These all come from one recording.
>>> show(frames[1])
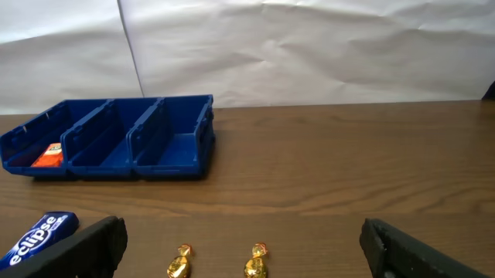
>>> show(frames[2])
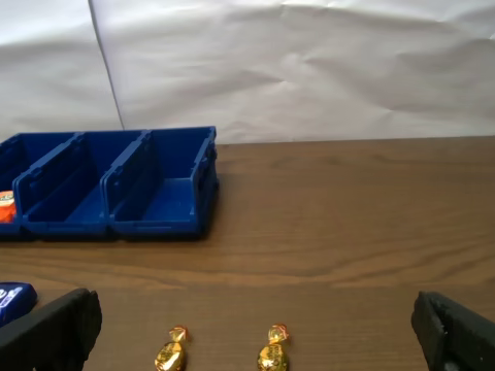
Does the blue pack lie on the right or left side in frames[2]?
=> left
